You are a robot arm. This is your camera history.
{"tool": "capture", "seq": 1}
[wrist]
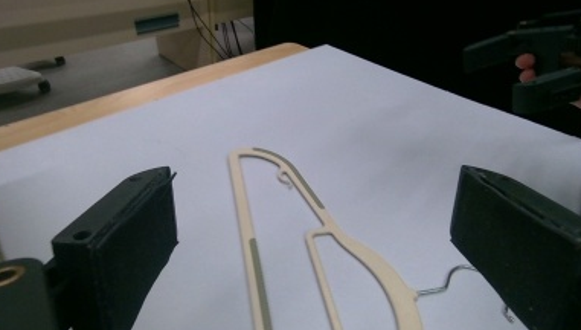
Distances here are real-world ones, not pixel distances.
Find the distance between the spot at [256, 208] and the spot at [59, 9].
132.0 centimeters
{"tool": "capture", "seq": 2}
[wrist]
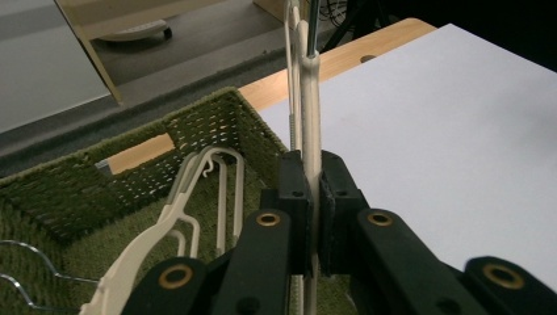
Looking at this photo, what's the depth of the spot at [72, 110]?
132.3 centimeters
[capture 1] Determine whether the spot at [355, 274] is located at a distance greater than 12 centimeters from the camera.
Yes
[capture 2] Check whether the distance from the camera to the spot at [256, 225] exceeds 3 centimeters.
Yes
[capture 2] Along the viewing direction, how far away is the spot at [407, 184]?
40.1 centimeters
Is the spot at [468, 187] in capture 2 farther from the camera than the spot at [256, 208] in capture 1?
Yes
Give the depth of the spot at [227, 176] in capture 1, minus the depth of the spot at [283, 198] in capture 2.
28.7 centimeters
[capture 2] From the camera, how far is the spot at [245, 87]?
56.1 centimeters
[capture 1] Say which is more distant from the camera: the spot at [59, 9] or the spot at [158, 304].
The spot at [59, 9]
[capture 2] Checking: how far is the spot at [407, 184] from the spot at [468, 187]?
8.5 centimeters
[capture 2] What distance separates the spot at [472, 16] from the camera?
107.5 centimeters
